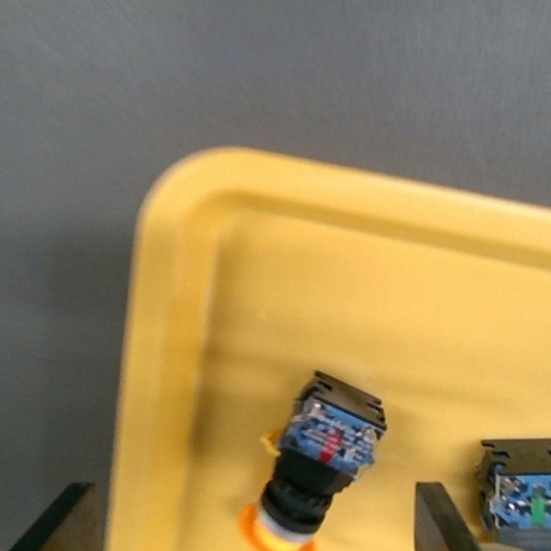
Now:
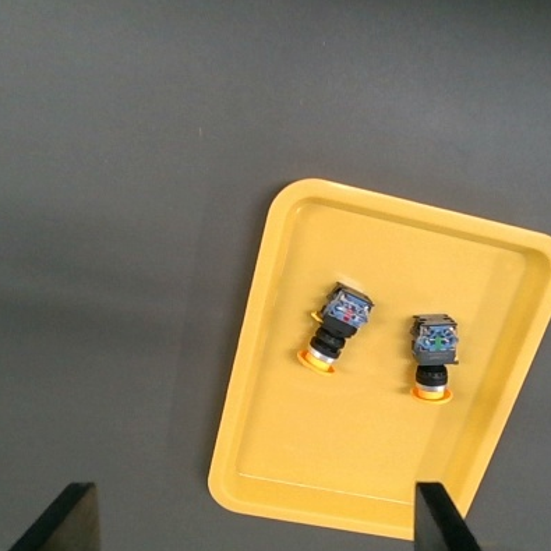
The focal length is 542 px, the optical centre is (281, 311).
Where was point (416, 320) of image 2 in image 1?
[488, 451]
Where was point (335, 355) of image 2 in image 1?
[310, 526]
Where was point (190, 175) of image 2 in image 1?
[15, 163]
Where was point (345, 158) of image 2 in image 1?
[316, 111]
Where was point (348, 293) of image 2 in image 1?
[327, 402]
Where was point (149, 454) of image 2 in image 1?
out of view
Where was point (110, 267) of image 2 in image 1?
out of view
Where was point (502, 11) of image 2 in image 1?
out of view
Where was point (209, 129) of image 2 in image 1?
[41, 68]
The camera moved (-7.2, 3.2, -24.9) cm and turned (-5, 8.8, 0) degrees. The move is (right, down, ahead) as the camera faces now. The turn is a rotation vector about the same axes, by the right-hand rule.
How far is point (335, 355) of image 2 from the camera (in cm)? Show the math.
Match in image 1: (310, 526)
Lens distortion: small
With the camera's turn undone = (310, 526) rotated by (5, -8.8, 0) degrees = (227, 474)
Parallax in y = 474 - 355 = 119 px
Pixels from centre = 474 - 311 = 163 px
Depth = (focal length · move down - pixels from centre · move ahead) / parallax = (542 · 3.2 - 163 · (-24.9)) / 119 = (1734.4 - (-4058.7)) / 119 = 5793.1 / 119 = 48.7 cm
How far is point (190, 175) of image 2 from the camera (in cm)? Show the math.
Match in image 1: (15, 163)
Lens distortion: small
With the camera's turn undone = (15, 163) rotated by (5, -8.8, 0) degrees = (-108, 93)
Parallax in x = -108 - 190 = -298 px
Pixels from centre = -108 - 281 = -389 px
Depth = (focal length · move right - pixels from centre · move ahead) / parallax = (542 · (-7.2) - (-389) · (-24.9)) / (-298) = (-3902.4 - 9686.1) / (-298) = -13588.5 / (-298) = 45.6 cm
